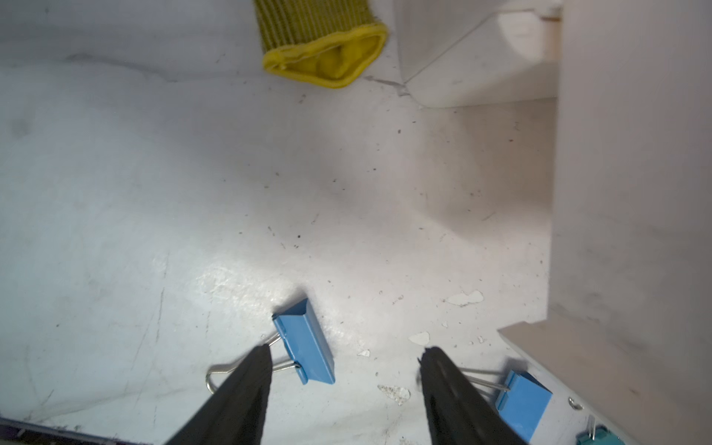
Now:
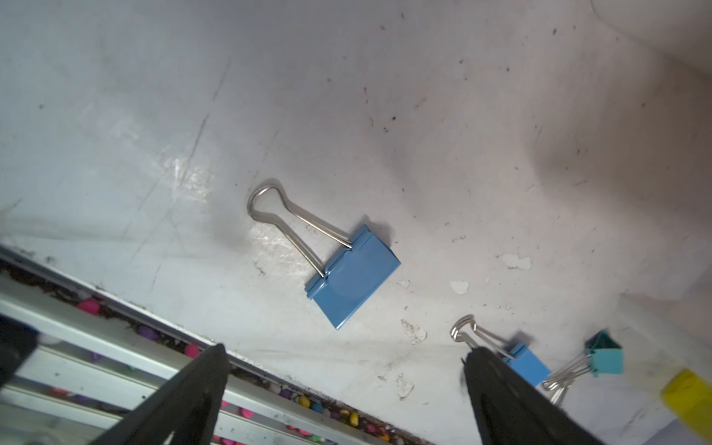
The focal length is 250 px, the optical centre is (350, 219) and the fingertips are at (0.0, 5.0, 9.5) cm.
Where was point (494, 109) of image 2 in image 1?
[378, 198]
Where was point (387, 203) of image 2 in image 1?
[320, 296]
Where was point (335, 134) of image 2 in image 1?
[258, 264]
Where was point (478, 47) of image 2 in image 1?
[343, 167]
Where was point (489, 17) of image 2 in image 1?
[342, 145]
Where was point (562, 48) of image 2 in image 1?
[412, 137]
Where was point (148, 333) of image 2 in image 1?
out of view
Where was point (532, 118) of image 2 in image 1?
[415, 190]
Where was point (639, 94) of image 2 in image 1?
[502, 135]
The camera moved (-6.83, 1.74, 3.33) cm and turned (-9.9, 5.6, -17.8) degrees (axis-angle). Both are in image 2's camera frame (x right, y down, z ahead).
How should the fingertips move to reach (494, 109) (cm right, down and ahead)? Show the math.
Same point in image 1: (378, 198)
Lens distortion: small
Corrected for the turn = (378, 198) rotated by (9.9, -5.6, 17.8) degrees = (366, 161)
Disparity in x = 366 − 494 = -128 px
Pixels from centre = 366 − 350 = 16 px
Depth = (focal length × move right − pixels from centre × move ahead) ÷ disparity = (250 × (-6.83) − 16 × 3.33) ÷ (-128) = (-1707.5 − 53.28) ÷ (-128) = -1760.78 ÷ (-128) = 13.8 cm
Right of the camera ≈ 7.9 cm
Down from the camera ≈ -5.7 cm
Offset = (right, down, depth) − fingertips = (7.9, -5.7, 13.8) − (0.0, 5.0, 9.5) = (7.9, -10.7, 4.3) cm
Is that point where the fingertips would close? no
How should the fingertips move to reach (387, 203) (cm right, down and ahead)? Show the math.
Same point in image 1: (320, 296)
Lens distortion: small
Corrected for the turn = (320, 296) rotated by (9.9, -5.6, 17.8) degrees = (281, 236)
Disparity in x = 281 − 387 = -106 px
Pixels from centre = 281 − 350 = -69 px
Depth = (focal length × move right − pixels from centre × move ahead) ÷ disparity = (250 × (-6.83) − (-69) × 3.33) ÷ (-106) = (-1707.5 − (-229.77)) ÷ (-106) = -1477.73 ÷ (-106) = 13.9 cm
Right of the camera = (x − centre x) × depth ÷ focal length = (387 − 350) × 13.9 ÷ 250 = 2.1 cm
Down from the camera = (y − centre y) × depth ÷ focal length = (203 − 219) × 13.9 ÷ 250 = -0.9 cm
Offset = (right, down, depth) − fingertips = (2.1, -0.9, 13.9) − (0.0, 5.0, 9.5) = (2.1, -5.9, 4.4) cm
Is that point where the fingertips would close? no
